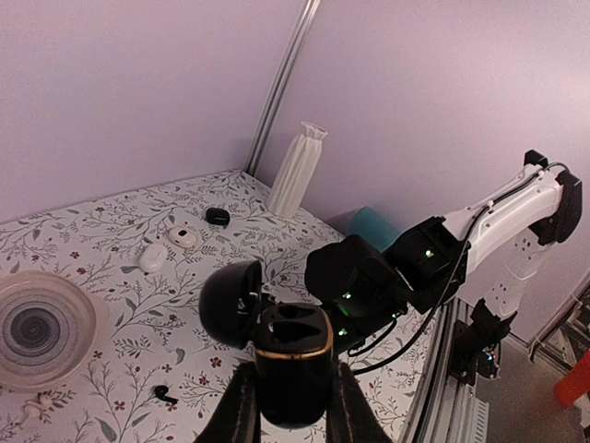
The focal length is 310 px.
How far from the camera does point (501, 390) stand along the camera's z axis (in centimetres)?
49.3

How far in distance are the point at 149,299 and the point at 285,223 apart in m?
0.419

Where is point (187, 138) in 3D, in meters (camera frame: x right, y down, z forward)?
(-0.256, -0.191, 0.725)

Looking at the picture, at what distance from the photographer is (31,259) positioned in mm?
380

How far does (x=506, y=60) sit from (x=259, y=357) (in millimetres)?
819

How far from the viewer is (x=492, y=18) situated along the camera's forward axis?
1.797 ft

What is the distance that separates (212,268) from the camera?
0.546m

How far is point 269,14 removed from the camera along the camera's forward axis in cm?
69.1

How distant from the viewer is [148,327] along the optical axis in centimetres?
39.0

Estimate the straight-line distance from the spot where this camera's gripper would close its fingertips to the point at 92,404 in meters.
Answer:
0.325

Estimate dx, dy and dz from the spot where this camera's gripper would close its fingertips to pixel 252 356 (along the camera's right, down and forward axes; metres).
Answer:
(-0.058, 0.148, 0.326)

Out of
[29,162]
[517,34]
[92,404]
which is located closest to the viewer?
[92,404]

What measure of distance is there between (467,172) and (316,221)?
42.2 centimetres

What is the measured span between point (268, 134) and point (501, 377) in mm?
924

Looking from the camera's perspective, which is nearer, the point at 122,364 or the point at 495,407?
the point at 122,364

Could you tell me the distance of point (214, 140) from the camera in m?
0.811

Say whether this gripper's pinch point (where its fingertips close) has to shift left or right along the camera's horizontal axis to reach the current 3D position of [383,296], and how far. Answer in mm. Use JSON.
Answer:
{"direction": "right", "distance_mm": 94}

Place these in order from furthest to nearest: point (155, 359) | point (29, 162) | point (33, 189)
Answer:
point (33, 189)
point (29, 162)
point (155, 359)

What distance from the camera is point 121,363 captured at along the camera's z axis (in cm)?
32.6

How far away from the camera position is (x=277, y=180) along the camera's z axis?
30.50 inches

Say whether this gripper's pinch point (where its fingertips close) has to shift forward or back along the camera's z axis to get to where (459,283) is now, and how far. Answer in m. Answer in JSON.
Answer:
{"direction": "forward", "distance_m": 0.208}

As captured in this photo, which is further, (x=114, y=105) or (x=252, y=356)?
(x=114, y=105)

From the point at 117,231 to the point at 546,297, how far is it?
3.364 ft

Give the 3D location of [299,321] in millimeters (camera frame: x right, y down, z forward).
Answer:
(2, 30, 86)

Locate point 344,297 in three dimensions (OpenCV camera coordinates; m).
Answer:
(0.047, 0.072, 0.274)

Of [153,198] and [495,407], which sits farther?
[153,198]

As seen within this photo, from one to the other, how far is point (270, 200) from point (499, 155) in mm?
587
